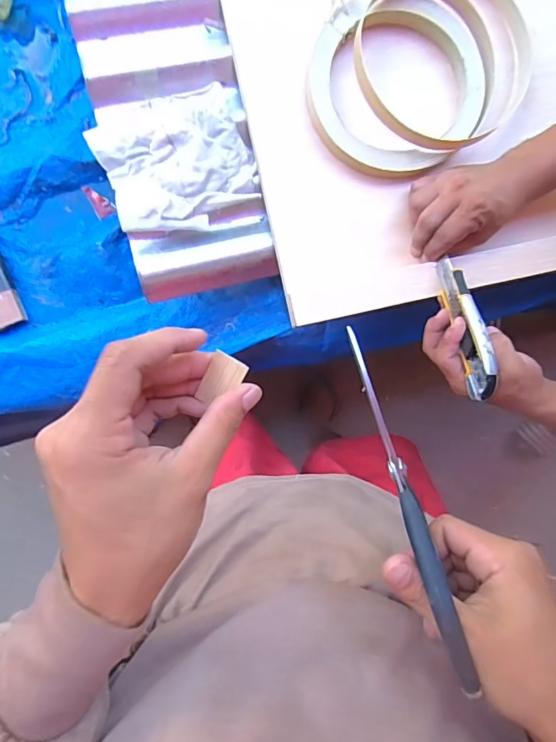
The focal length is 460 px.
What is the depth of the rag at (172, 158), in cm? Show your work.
Edge pixels: (90, 150), (244, 115)
True size parallel to the image plane ~ 17.8 cm
Size in the image = sqrt((244 - 90)**2 + (150 - 115)**2) = 158 px
Depth = focal length * true size / size in the image = 460 * 17.8 / 158 = 51.8 cm
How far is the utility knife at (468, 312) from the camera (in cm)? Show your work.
Edge pixels: (445, 257), (487, 400)
True size parallel to the image plane ~ 15.5 cm
Size in the image = sqrt((487 - 445)**2 + (400 - 257)**2) = 149 px
Depth = focal length * true size / size in the image = 460 * 15.5 / 149 = 47.9 cm
